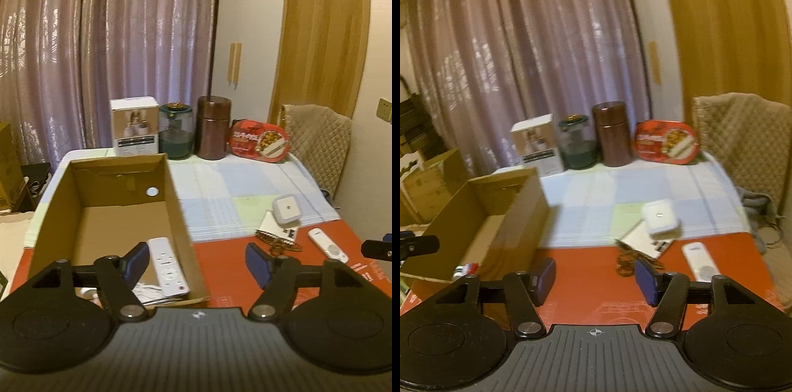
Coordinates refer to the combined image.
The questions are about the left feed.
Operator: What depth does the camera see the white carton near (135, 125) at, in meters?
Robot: About 0.593 meters.
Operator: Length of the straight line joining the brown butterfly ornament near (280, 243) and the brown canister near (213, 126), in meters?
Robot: About 0.405 meters.
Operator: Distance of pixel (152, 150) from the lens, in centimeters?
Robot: About 66.3 centimeters.
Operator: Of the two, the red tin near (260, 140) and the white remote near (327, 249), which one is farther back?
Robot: The red tin.
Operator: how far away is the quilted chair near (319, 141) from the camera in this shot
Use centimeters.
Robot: About 83.5 centimeters.
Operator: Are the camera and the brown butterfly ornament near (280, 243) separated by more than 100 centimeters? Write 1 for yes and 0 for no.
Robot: 0
